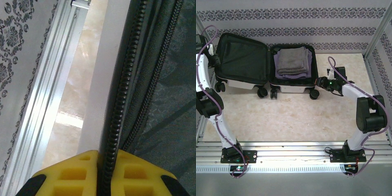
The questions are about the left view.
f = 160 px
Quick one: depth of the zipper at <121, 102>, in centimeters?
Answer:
6.0
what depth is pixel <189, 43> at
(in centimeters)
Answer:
22.4
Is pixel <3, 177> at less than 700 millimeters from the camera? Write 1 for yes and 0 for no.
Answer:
1
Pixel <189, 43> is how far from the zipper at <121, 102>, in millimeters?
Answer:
219
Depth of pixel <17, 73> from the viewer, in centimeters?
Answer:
28.7
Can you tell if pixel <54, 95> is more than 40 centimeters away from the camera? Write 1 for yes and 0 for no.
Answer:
0
